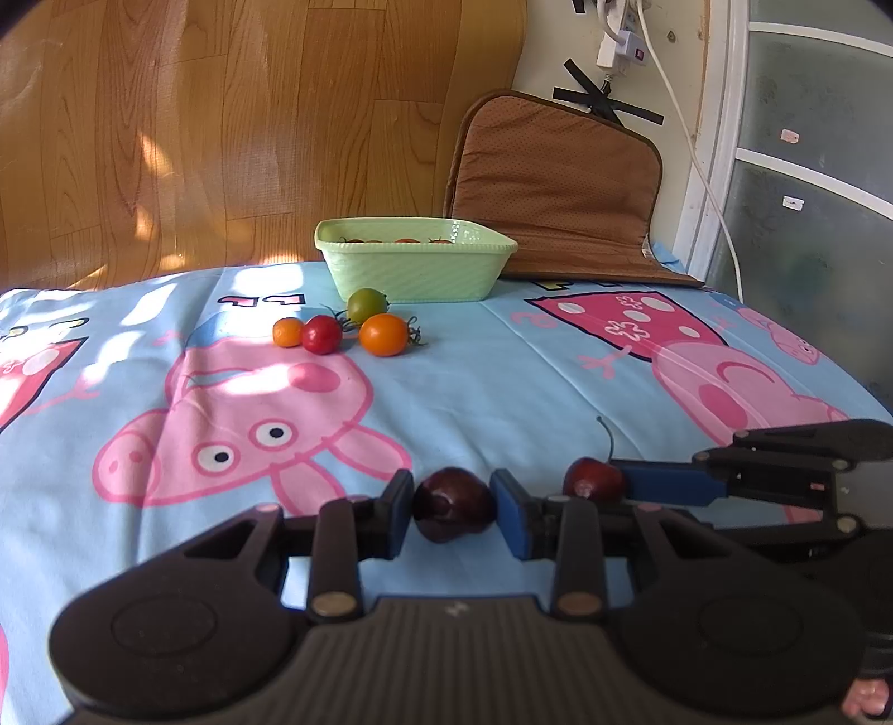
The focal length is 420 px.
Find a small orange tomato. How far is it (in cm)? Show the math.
Position in the image: (383, 333)
Opposite edges: (359, 334), (409, 334)
Apparent size = 409 - 359 = 50 px
Real size ≈ 3.1 cm
Distance = focal length × real size / apparent size = 420 × 3.1 / 50 = 26.0 cm
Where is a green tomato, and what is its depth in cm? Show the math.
Position in the image: (367, 303)
Opposite edges: (347, 314), (383, 294)
Apparent size = √((383 - 347)² + (314 - 294)²) = 41 px
Real size ≈ 2.9 cm
Distance = focal length × real size / apparent size = 420 × 2.9 / 41 = 29.7 cm
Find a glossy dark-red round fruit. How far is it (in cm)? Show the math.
Position in the image: (454, 504)
Opposite edges: (442, 469), (461, 535)
Apparent size = √((461 - 442)² + (535 - 469)²) = 69 px
Real size ≈ 2.4 cm
Distance = focal length × real size / apparent size = 420 × 2.4 / 69 = 14.6 cm
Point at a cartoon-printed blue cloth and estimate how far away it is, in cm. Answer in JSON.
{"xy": [153, 411], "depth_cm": 18.3}
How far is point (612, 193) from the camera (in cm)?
57.5
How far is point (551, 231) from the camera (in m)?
0.57
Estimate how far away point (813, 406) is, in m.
0.27
